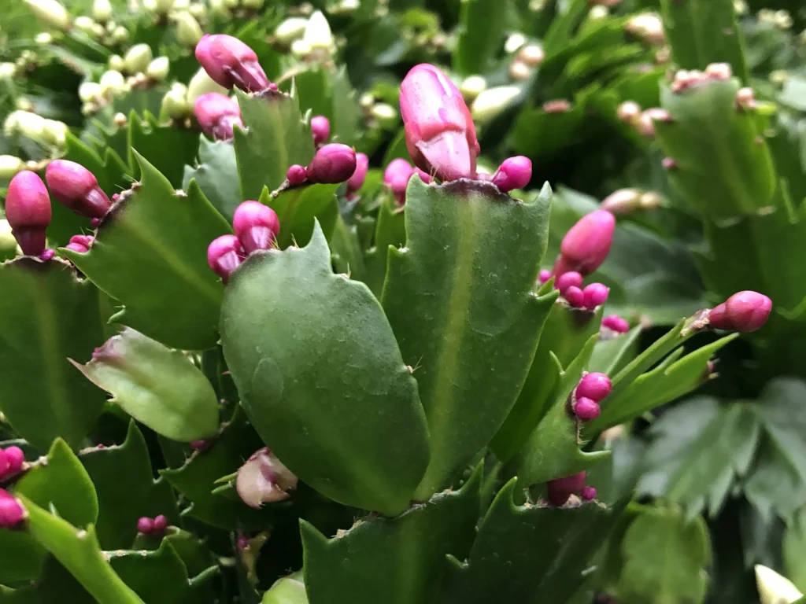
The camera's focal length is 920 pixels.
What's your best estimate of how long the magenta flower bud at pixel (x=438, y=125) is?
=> Approximately 15 mm.
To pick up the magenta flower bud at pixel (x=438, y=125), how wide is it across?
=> Approximately 8 mm.
